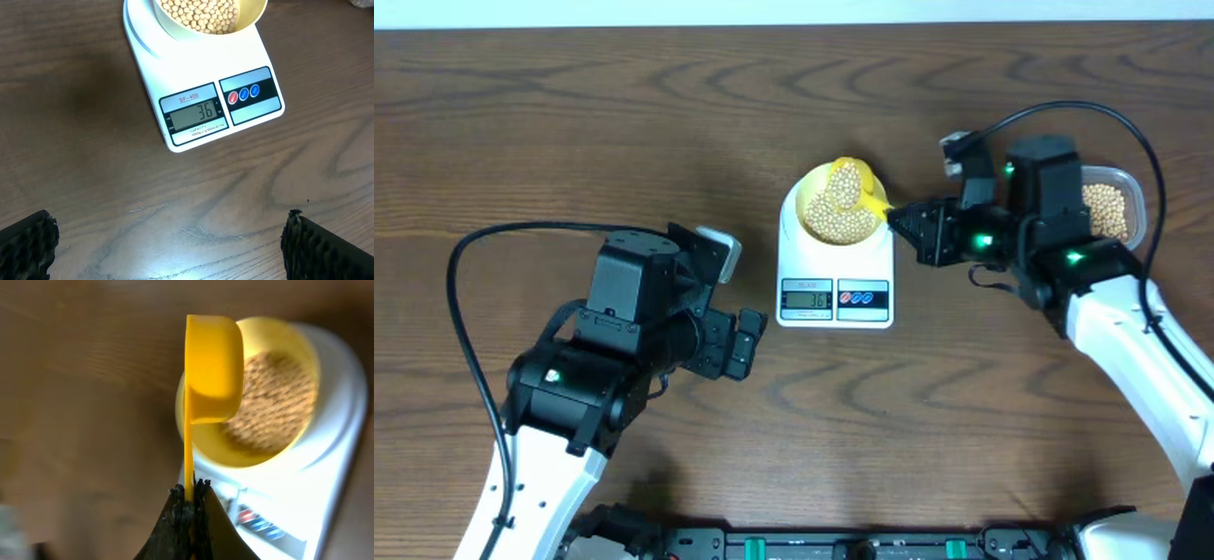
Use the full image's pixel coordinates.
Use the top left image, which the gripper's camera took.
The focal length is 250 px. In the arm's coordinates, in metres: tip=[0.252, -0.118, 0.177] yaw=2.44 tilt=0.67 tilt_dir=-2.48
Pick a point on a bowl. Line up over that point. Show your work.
Bowl: pixel (256, 18)
Spot straight below the gripper: (144, 204)
Error right in the image ~ 0.093 m
Error up in the image ~ 0.172 m
Image right, in the arm's axes = (cos(yaw), sin(yaw)) = (cos(2.44), sin(2.44)) = (-0.764, 0.645)
Image up, in the arm's axes = (-sin(yaw), cos(yaw)) = (-0.645, -0.764)
Move = error right * image right + error up * image up = 0.093 * (-0.764, 0.645) + 0.172 * (-0.645, -0.764) = (-0.182, -0.071) m
New position = tip + move = (0.252, -0.118) + (-0.182, -0.071) = (0.070, -0.189) m
Length of the move = sqrt((-0.182)**2 + (-0.071)**2) = 0.195 m
Lined up already (within 0.02 m)? 0.195 >= 0.02, so no
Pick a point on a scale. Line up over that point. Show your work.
Scale: pixel (155, 66)
Spot straight below the gripper: (144, 204)
Error right in the image ~ 0.005 m
Error up in the image ~ 0.147 m
Image right, in the arm's axes = (cos(yaw), sin(yaw)) = (cos(2.44), sin(2.44)) = (-0.764, 0.645)
Image up, in the arm's axes = (-sin(yaw), cos(yaw)) = (-0.645, -0.764)
Move = error right * image right + error up * image up = 0.005 * (-0.764, 0.645) + 0.147 * (-0.645, -0.764) = (-0.099, -0.109) m
New position = tip + move = (0.252, -0.118) + (-0.099, -0.109) = (0.153, -0.227) m
Length of the move = sqrt((-0.099)**2 + (-0.109)**2) = 0.147 m
Lined up already (within 0.02 m)? 0.147 >= 0.02, so no
